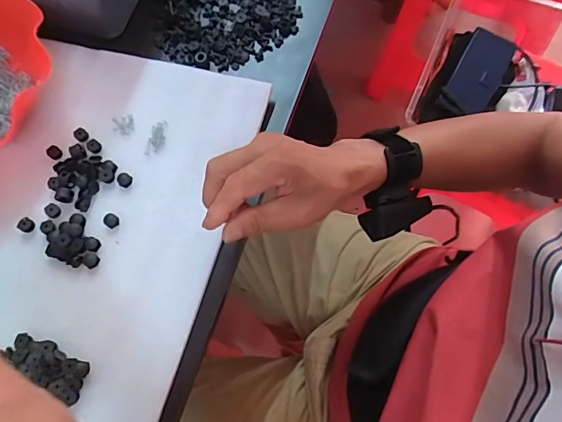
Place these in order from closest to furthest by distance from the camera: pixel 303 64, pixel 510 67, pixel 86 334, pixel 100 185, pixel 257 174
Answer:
pixel 257 174 < pixel 86 334 < pixel 100 185 < pixel 303 64 < pixel 510 67

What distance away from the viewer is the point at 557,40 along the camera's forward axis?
0.93 meters

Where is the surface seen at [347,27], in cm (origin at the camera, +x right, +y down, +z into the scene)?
(21.2, -58.2, 141.3)

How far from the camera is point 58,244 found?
0.42 meters

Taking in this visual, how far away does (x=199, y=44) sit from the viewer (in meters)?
0.51

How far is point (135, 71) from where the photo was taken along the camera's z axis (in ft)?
1.63

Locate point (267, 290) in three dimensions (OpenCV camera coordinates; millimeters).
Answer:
(-19, 112, 634)

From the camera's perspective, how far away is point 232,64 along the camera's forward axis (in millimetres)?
512

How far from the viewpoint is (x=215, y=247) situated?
41.5 cm

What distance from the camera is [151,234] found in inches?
16.90

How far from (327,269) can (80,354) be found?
0.982 feet

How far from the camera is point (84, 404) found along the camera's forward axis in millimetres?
377

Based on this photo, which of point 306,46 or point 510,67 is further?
point 510,67

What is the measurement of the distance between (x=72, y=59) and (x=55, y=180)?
155mm

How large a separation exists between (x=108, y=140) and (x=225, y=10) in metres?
0.21

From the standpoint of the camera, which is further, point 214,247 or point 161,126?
point 161,126

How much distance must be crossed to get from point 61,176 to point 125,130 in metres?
0.08

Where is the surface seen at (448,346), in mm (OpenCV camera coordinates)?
(126, 101, 334)

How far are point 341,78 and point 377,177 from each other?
3.635 feet

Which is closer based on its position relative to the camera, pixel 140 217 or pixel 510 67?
pixel 140 217

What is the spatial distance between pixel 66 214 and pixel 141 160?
0.09m

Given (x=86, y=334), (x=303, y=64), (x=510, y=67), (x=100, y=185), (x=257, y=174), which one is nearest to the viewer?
(x=257, y=174)

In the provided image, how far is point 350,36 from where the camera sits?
55.49 inches
